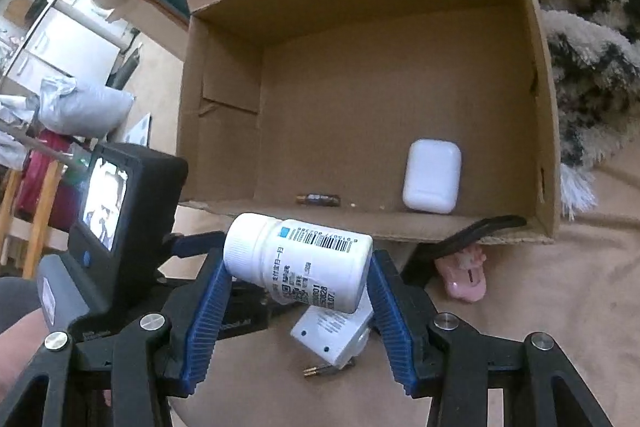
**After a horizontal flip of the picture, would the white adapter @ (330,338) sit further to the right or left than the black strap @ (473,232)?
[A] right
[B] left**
A

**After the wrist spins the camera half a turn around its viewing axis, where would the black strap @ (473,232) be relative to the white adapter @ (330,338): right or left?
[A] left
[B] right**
A

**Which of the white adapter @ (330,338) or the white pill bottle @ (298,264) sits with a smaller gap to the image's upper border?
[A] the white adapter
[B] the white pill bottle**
B

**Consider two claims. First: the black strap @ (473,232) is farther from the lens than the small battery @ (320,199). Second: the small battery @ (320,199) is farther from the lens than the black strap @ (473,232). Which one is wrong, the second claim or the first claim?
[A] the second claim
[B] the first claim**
B

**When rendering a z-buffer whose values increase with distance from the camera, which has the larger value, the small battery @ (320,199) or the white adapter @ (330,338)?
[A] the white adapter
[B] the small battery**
B

